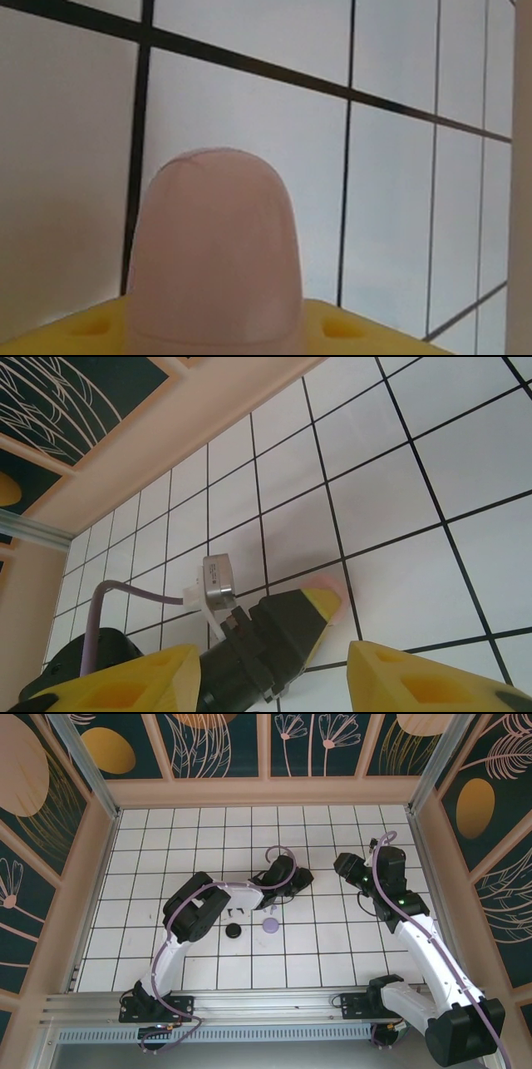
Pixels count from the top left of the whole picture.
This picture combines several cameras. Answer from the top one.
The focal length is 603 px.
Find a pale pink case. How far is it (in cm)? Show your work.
Location: (210, 241)
Endpoints: (127, 309), (303, 309)
Span in the image = 303 − 127 = 176 px
Actual span ≈ 1.9 cm
Distance = focal length × actual span ÷ span in the image = 603 × 1.9 ÷ 176 = 6.5 cm
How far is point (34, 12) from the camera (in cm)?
9.7
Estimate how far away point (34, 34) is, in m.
0.097
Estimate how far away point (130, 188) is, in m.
0.115
